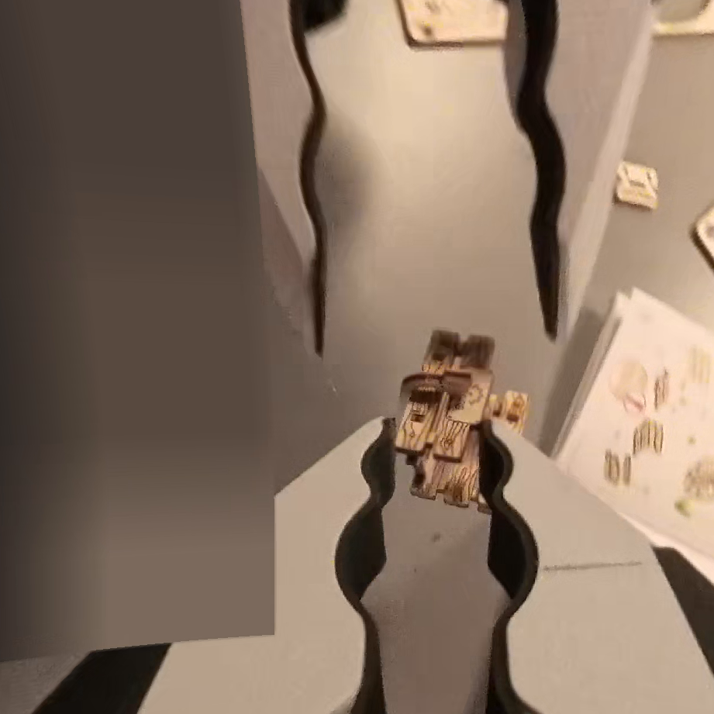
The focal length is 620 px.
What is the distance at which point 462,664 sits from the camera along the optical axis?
22.8cm

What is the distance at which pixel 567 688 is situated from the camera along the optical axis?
6.4 centimetres

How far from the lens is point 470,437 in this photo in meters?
0.144

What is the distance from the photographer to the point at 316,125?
136 millimetres

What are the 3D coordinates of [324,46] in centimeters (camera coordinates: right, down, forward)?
(-0.8, -11.4, 27.2)

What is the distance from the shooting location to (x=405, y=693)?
0.222 metres

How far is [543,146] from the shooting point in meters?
0.137

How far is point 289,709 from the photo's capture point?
0.217ft

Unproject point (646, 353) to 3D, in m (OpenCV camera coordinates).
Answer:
(0.124, -0.001, 0.256)

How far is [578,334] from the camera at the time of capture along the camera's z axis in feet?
0.878

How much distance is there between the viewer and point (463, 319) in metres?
0.259
